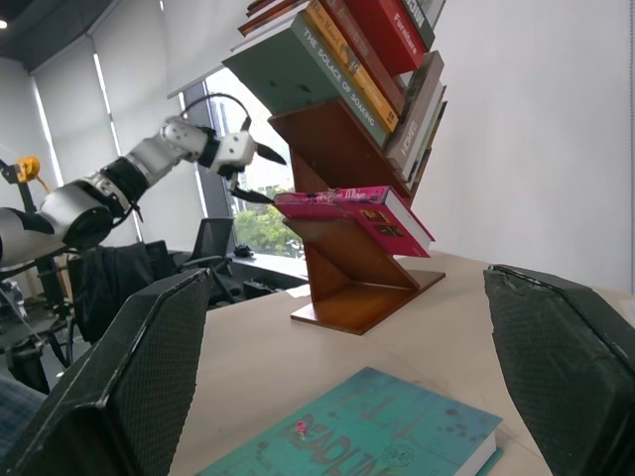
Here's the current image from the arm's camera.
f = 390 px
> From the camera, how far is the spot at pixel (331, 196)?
20.7 in from the camera.
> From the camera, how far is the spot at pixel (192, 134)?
21.8 in from the camera.
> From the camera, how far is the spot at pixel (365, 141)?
21.9 in from the camera.
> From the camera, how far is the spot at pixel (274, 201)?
23.4 in from the camera.
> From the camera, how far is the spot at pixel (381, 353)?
19.4 in from the camera.
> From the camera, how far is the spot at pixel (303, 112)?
21.8 in from the camera.
